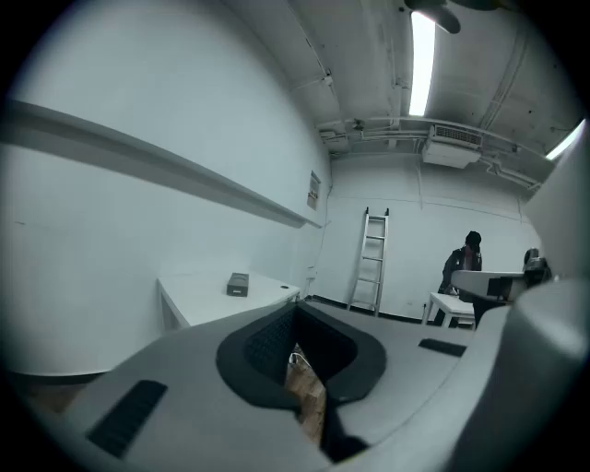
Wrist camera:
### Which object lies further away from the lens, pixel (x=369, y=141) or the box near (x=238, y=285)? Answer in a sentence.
The more distant is pixel (x=369, y=141).

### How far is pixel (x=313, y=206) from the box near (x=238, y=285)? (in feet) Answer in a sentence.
It comes to 6.1 ft.

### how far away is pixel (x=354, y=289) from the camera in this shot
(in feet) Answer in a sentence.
It's 6.9 ft away.

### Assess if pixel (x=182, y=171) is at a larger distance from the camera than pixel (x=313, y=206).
no

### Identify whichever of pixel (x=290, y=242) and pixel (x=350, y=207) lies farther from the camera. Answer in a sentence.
The more distant is pixel (x=350, y=207).

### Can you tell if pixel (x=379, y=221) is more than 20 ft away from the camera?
no

